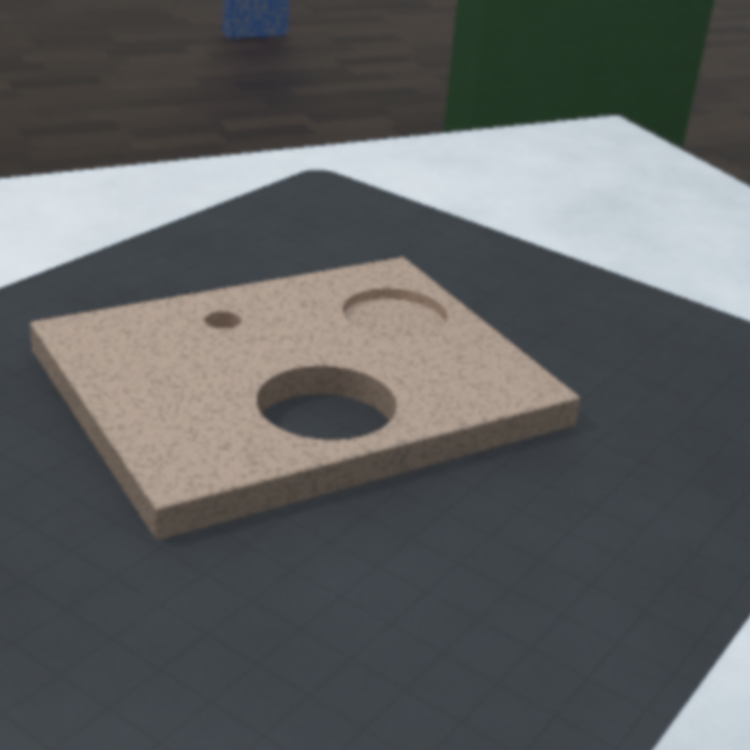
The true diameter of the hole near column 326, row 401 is 4.5 centimeters.
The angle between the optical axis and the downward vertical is 60°.
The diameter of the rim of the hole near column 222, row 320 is 1.3 centimeters.
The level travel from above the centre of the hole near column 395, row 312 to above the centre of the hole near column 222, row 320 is 6.3 centimeters.
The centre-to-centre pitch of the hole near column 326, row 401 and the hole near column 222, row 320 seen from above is 6.3 centimeters.
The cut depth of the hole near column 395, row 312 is 0.5 centimeters.
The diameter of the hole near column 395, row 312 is 3.9 centimeters.
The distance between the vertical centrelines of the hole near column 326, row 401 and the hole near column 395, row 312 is 6.9 centimeters.
